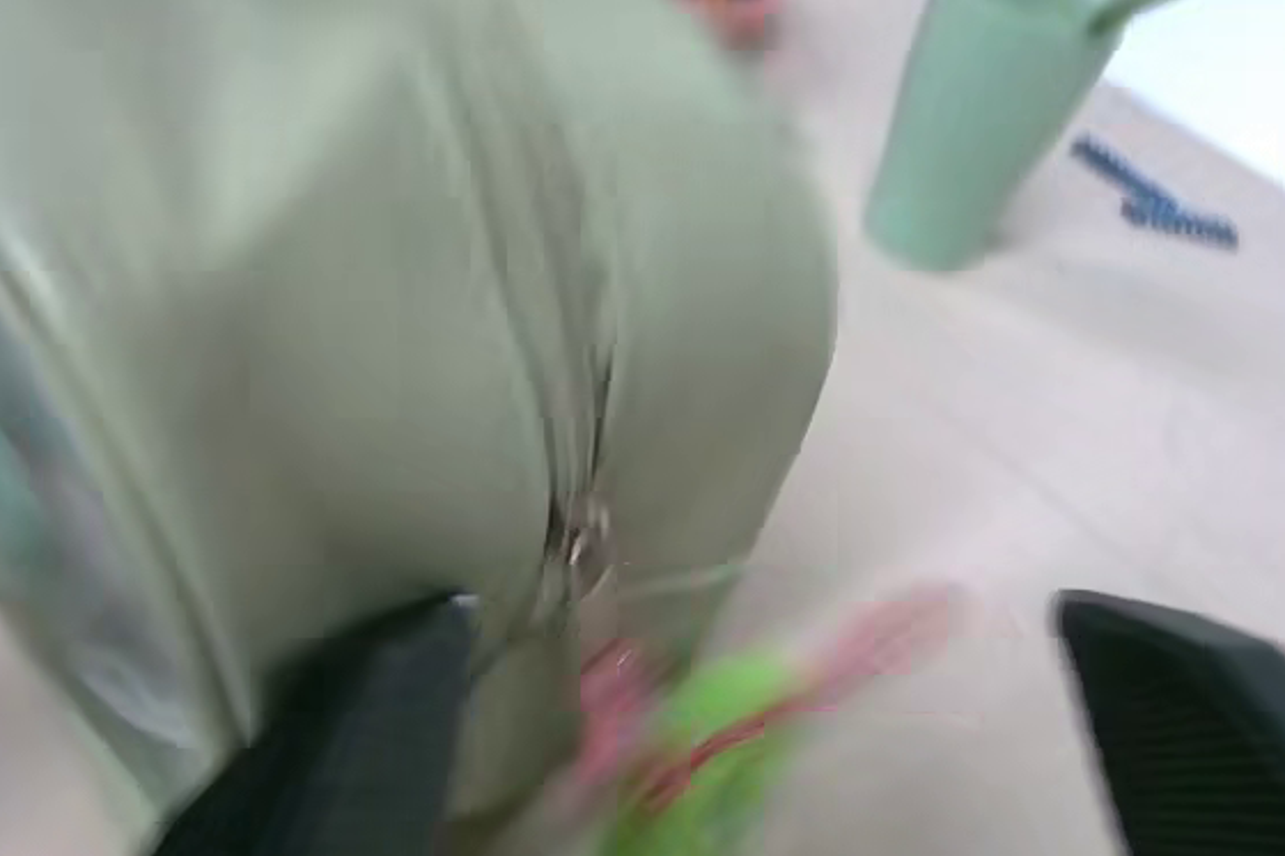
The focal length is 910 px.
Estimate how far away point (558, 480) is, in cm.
10.9
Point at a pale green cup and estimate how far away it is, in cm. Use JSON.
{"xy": [1019, 86], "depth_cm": 32.6}
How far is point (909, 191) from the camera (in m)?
0.369
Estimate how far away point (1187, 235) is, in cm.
45.7
